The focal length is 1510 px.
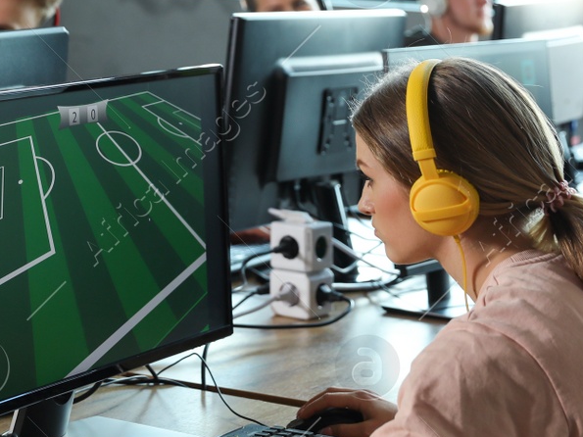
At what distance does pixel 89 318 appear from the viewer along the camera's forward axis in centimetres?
166

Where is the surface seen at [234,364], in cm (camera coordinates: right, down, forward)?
(-8, 21, 214)

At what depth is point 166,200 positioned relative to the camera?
1774 millimetres

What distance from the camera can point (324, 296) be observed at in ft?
8.19

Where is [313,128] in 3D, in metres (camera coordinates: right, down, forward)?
(0.04, -0.16, 2.68)

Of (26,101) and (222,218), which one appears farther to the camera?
(222,218)

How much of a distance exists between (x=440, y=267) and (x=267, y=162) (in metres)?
0.36

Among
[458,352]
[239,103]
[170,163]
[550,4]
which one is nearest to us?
[458,352]

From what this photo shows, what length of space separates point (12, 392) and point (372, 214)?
418 millimetres

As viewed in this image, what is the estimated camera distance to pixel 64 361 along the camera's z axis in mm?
1623

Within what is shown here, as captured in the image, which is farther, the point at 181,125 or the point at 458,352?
the point at 181,125

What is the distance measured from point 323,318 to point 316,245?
0.12 meters

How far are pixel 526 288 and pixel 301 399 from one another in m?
0.61

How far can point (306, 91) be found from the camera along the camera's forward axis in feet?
8.64

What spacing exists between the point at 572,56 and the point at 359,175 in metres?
0.71

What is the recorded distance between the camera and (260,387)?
6.63 feet

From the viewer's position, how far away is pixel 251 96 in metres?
2.52

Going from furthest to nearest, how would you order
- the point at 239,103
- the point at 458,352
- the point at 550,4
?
the point at 550,4, the point at 239,103, the point at 458,352

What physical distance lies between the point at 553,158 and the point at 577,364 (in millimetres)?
240

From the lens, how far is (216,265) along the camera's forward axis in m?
1.88

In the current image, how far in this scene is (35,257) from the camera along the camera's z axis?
157 cm

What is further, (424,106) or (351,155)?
(351,155)

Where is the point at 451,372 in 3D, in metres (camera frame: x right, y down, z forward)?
(0.14, 0.13, 1.33)
